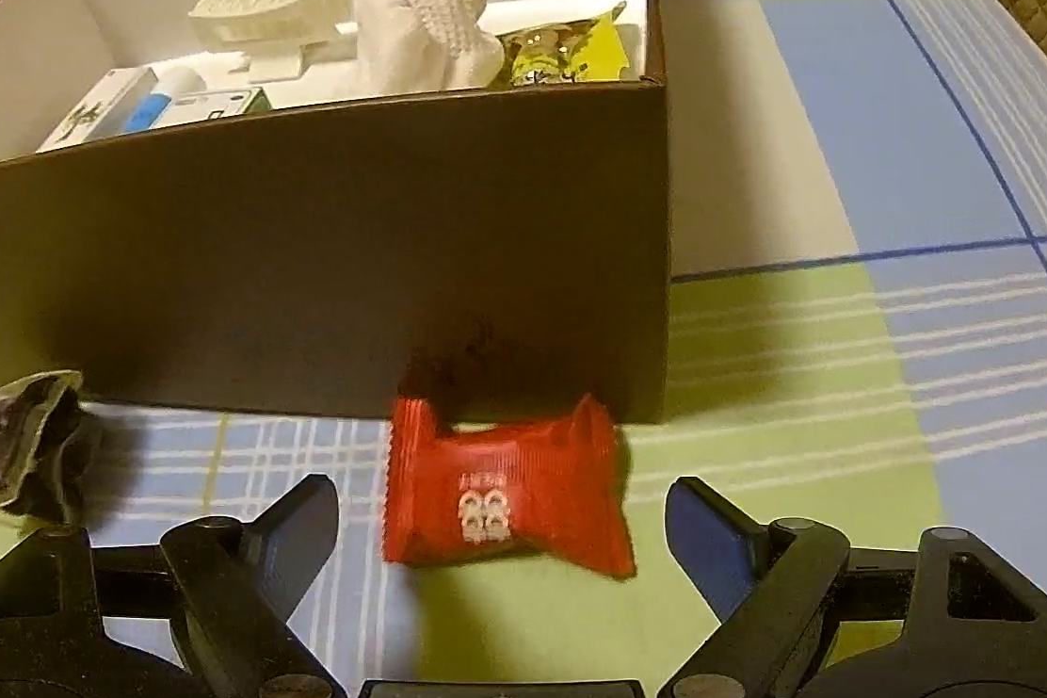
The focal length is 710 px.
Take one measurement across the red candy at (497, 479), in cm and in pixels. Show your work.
Real size: about 6.3 cm
Edge pixels: (388, 473), (616, 487)
Apparent size = sqrt((616 - 388)^2 + (487 - 473)^2) = 228 px
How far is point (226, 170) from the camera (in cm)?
13.1
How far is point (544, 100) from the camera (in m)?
0.110
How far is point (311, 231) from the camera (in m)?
0.145
